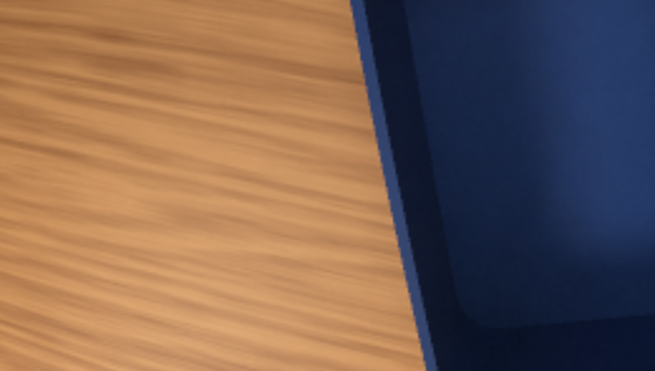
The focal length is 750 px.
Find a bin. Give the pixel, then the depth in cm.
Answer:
(563, 140), 26.1 cm

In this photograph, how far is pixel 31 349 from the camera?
37.9 cm

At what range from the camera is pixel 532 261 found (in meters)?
0.281

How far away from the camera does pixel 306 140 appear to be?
0.293m

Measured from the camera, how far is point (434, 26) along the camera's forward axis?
261 mm

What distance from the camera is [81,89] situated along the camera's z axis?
31.4 cm

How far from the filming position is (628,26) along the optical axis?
0.241 m
